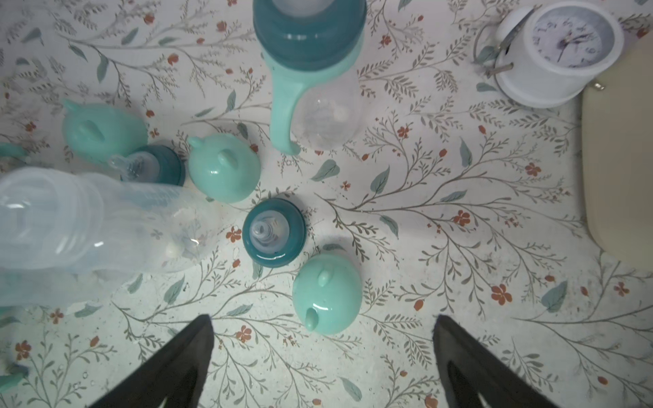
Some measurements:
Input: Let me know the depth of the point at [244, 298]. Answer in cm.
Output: Estimated at 24.1cm.
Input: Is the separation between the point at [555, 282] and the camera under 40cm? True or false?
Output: true
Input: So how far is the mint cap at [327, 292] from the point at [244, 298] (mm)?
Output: Somewhere around 105mm.
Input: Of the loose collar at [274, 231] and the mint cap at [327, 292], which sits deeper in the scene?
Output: Probably the loose collar.
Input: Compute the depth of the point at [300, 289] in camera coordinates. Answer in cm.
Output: Around 19.7cm.
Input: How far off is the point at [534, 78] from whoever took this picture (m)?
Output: About 0.226m from the camera.
